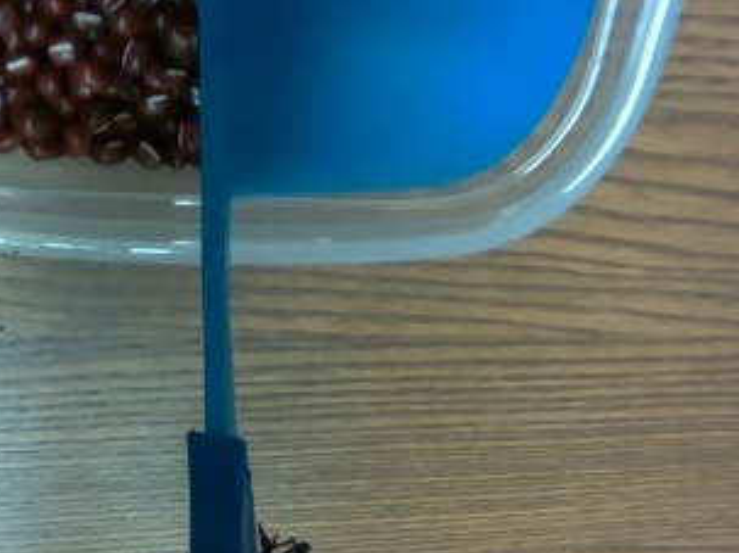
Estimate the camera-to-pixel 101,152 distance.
The depth of pixel 101,152 is 0.152 m.
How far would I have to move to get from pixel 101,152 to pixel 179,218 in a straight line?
Pixel 179,218 lies at a distance from pixel 101,152 of about 0.023 m.
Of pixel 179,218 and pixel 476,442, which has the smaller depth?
Of pixel 179,218 and pixel 476,442, the lower depth value goes to pixel 179,218.
